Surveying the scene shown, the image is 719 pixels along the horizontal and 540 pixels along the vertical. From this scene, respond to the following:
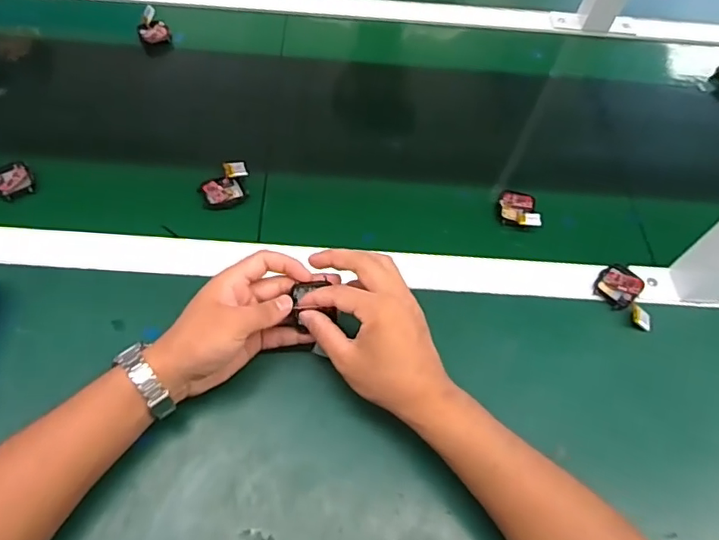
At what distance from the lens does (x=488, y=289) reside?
52.0cm

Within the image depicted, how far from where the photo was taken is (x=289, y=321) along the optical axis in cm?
45.2

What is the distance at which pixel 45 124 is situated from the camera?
3.727ft

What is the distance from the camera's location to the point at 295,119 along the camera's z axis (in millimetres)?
1279

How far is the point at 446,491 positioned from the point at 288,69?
105.1cm

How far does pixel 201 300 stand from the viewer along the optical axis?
410mm

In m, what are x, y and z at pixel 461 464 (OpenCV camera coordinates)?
(0.071, 0.136, 0.379)

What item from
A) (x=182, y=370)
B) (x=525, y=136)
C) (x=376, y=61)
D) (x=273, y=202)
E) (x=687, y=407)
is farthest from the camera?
(x=376, y=61)

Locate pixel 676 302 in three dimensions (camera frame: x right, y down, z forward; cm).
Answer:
(30.7, 3.1, 53.8)

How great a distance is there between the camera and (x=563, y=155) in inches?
34.40

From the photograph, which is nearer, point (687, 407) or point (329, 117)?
point (687, 407)

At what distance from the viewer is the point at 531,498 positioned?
363mm

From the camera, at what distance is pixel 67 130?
1.157 metres

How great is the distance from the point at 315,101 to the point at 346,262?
90.7 centimetres

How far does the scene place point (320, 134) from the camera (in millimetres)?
1267

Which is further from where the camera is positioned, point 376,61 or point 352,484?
point 376,61

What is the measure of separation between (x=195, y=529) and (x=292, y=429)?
10.1cm

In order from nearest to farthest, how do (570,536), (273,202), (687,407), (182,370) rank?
(570,536), (182,370), (687,407), (273,202)

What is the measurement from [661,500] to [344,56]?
3.442 ft

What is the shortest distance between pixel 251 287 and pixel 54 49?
104.6 centimetres

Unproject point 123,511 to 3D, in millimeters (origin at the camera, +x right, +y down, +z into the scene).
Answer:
(-175, 179, 385)

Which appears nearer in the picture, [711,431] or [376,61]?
[711,431]

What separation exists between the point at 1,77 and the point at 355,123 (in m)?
0.763
